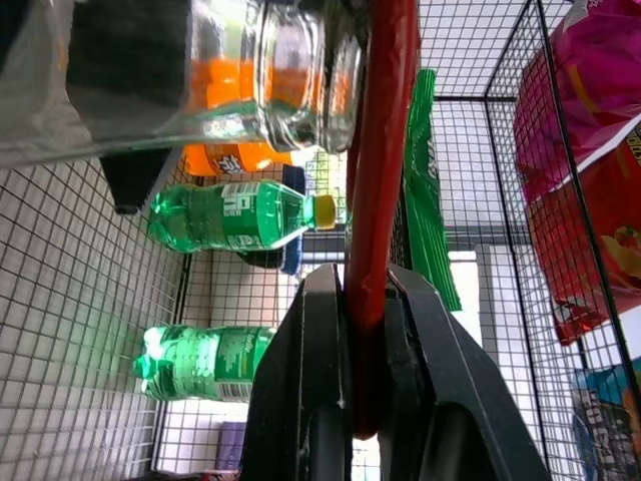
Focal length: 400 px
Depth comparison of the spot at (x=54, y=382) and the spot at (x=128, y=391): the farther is the spot at (x=128, y=391).
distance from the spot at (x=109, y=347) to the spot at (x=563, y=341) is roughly 0.351 m
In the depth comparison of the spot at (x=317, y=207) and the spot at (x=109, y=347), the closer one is the spot at (x=109, y=347).
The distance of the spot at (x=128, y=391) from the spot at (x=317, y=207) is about 0.201 m.
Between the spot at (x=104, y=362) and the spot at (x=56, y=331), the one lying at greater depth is the spot at (x=104, y=362).
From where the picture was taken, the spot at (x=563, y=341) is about 0.328 m away.
